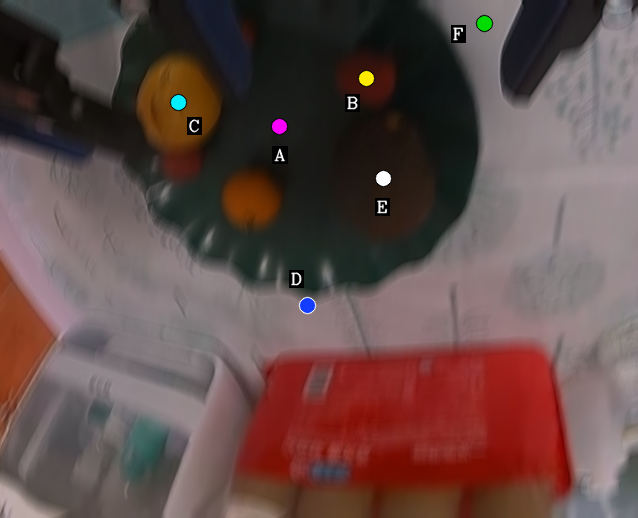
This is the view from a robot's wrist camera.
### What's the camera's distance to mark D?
38 cm

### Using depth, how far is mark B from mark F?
7 cm

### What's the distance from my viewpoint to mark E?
21 cm

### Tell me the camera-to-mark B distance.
20 cm

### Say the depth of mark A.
26 cm

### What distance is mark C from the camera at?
22 cm

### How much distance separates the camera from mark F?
19 cm

